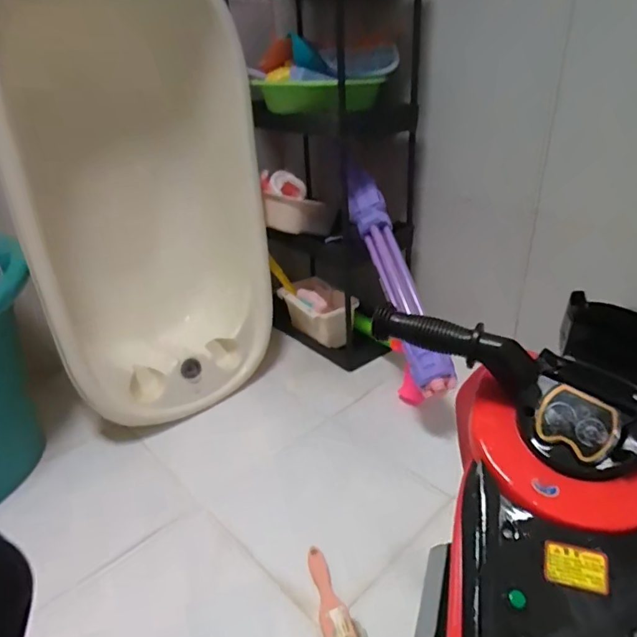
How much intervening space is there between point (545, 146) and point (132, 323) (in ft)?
3.835

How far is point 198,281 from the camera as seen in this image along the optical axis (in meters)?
1.357

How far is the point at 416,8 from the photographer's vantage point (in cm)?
88.0

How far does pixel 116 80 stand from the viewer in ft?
2.397

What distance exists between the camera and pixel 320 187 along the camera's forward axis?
120.0cm

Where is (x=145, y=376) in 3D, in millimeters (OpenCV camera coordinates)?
(-326, 110, 950)

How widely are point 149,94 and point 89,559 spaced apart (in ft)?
2.333

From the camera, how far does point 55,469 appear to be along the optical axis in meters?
0.905

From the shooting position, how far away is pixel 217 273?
1.337 meters

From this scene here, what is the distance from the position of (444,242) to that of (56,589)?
1262 mm

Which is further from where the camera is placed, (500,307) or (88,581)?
(500,307)

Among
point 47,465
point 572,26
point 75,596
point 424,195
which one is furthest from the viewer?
point 424,195

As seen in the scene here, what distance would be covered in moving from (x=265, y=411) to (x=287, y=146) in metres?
0.579

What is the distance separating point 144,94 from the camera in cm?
80.9

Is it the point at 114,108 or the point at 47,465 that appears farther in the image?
the point at 47,465

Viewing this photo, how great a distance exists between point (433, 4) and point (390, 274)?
1.667 ft

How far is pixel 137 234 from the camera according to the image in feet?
4.039

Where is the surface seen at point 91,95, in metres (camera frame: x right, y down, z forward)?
(-0.351, -0.348, 0.780)

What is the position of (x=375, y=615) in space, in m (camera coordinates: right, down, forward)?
(0.076, 0.385, 0.628)

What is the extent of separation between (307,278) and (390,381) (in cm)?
38.9

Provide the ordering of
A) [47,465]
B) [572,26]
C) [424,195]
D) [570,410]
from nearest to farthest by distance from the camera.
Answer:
[570,410] < [572,26] < [47,465] < [424,195]

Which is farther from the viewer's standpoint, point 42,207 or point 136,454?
point 42,207

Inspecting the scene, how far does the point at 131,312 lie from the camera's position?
4.683ft
